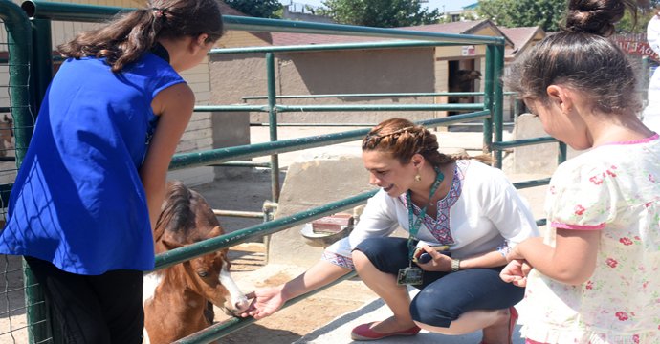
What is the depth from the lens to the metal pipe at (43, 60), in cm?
185.5
